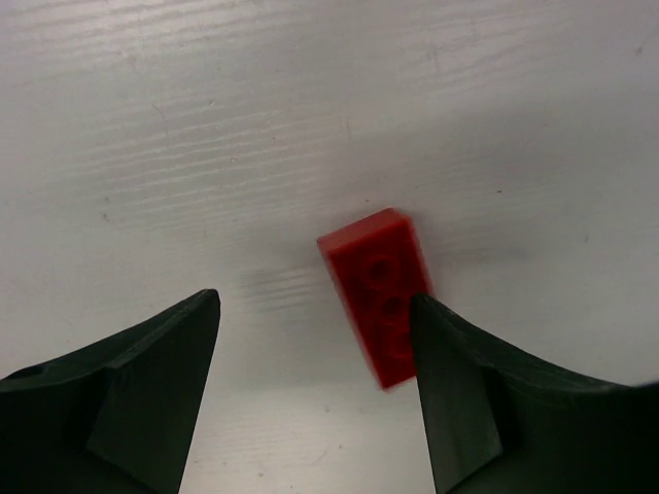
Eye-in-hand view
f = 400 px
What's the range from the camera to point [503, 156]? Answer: 5.9 in
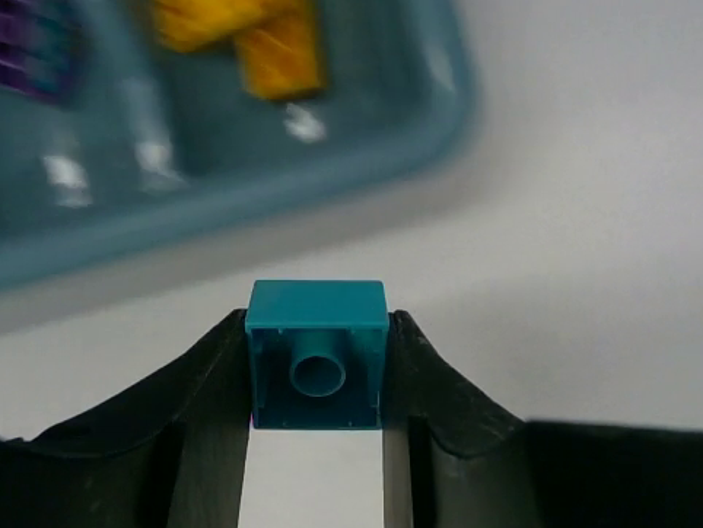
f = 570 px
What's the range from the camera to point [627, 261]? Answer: 11.4 in
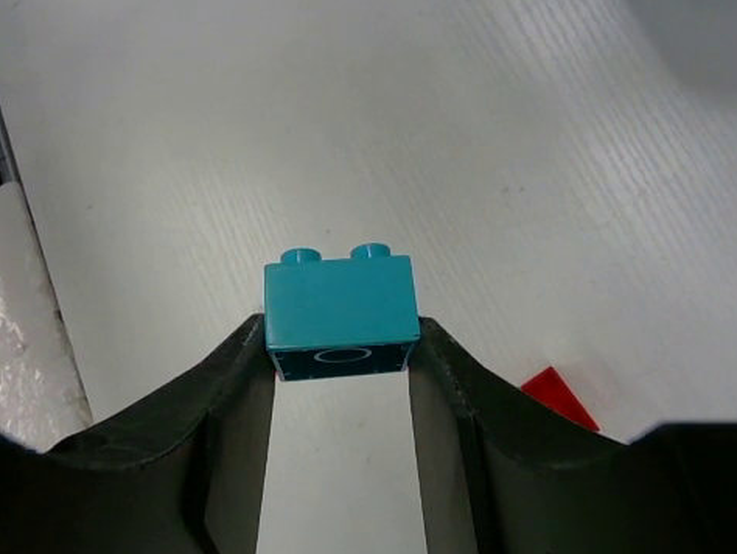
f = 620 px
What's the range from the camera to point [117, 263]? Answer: 13.9 in
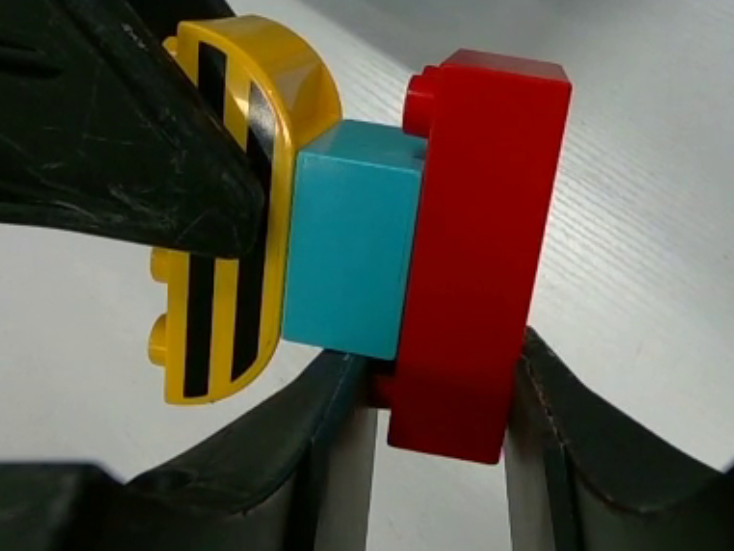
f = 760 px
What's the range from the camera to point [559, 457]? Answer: 3.2 in
